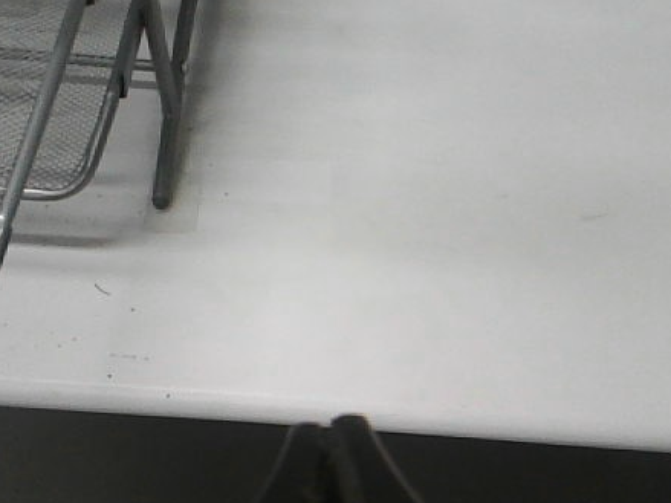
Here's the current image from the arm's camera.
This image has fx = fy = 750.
the point at <346, 256> camera distance: 41.3 centimetres.
the point at <440, 22> depth: 50.0 centimetres.
the point at <578, 491> camera distance: 87.8 centimetres.
less depth (the point at <159, 412> vs the point at <447, 193>): The point at <159, 412>.
camera depth of the point at <130, 17>: 39.2 centimetres.
camera-to-point at <225, 94> distance: 46.9 centimetres.
real distance the point at <346, 256> to the point at <440, 22>: 18.6 centimetres.
distance from the point at <578, 491> to the point at <447, 193>: 58.5 centimetres.
